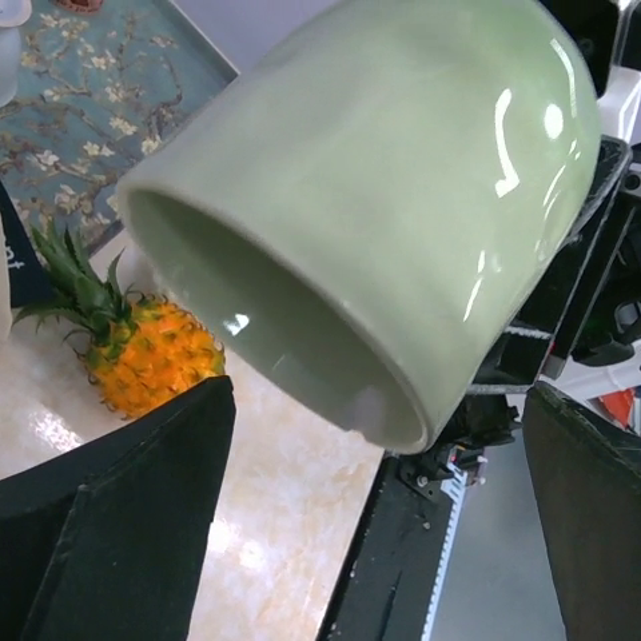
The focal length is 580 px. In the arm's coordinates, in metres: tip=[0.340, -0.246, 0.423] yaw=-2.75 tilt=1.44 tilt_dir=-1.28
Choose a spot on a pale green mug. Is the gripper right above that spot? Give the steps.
Pale green mug: at (353, 207)
Going straight down, the gripper lands at: (26, 565)
Offset right in the image: about -0.043 m (as if seen from straight overhead; perspective puts the point's pixel right of the landing spot)
Offset up in the image: about 0.006 m
Image right, in the arm's axes = (cos(yaw), sin(yaw)) = (cos(-2.75), sin(-2.75)) = (-0.924, -0.382)
Image up, in the arm's axes = (-sin(yaw), cos(yaw)) = (0.382, -0.924)
Move = offset right * image right + offset up * image up = -0.043 * (-0.924, -0.382) + 0.006 * (0.382, -0.924) = (0.042, 0.011) m
Goal = tip + move = (0.340, -0.246) + (0.042, 0.011) = (0.382, -0.235) m
Length of the move = sqrt(0.042^2 + 0.011^2) = 0.043 m
Lined up (within 0.02 m)? 0.043 >= 0.02, so no
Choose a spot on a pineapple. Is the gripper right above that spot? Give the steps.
Pineapple: at (152, 353)
Going straight down, the gripper lands at: (26, 565)
Offset right in the image: about 0.029 m
Offset up in the image: about 0.146 m
Image right, in the arm's axes = (cos(yaw), sin(yaw)) = (cos(-2.75), sin(-2.75)) = (-0.924, -0.382)
Image up, in the arm's axes = (-sin(yaw), cos(yaw)) = (0.382, -0.924)
Move = offset right * image right + offset up * image up = 0.029 * (-0.924, -0.382) + 0.146 * (0.382, -0.924) = (0.029, -0.146) m
Goal = tip + move = (0.340, -0.246) + (0.029, -0.146) = (0.369, -0.392) m
Length of the move = sqrt(0.029^2 + (-0.146)^2) = 0.149 m
Lined up (within 0.02 m)? 0.149 >= 0.02, so no
